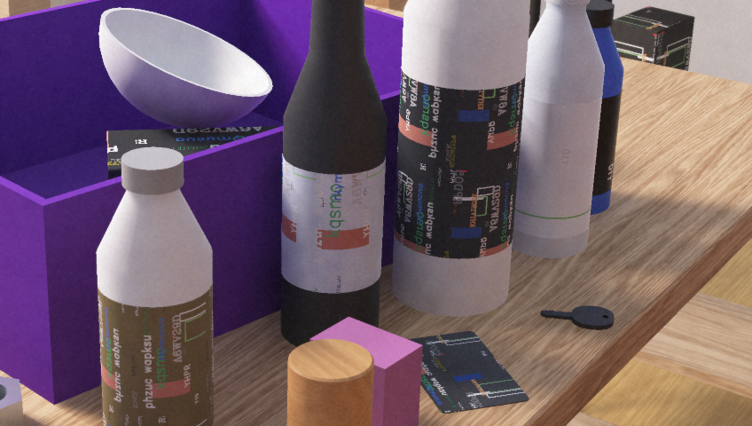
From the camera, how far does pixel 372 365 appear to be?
0.713m

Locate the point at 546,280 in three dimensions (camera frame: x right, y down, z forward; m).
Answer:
(0.113, 0.044, 1.006)

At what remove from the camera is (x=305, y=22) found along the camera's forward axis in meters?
1.199

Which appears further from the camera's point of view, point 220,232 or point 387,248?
point 387,248

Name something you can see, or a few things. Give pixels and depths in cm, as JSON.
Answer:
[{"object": "bowl", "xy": [183, 60], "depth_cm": 108.4}, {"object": "card", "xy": [465, 374], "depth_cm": 88.6}]

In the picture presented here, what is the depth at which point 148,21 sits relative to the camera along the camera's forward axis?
1071 millimetres

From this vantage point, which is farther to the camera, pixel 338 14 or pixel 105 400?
pixel 338 14

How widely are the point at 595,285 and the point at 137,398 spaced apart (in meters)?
0.361

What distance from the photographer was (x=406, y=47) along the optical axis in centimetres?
90.9

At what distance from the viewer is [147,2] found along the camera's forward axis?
1.179 m

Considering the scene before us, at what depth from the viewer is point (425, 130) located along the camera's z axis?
0.912 metres

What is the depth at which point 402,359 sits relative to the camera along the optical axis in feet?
2.616

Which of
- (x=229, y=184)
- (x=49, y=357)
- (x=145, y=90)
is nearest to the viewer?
(x=49, y=357)

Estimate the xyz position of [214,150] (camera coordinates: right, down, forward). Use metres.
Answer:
(-0.093, -0.036, 0.872)

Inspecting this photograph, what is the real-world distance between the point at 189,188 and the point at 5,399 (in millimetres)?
156

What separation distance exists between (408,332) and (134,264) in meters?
0.247

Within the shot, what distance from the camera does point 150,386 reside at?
75.5 cm

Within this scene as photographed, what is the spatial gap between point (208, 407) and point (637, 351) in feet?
1.045
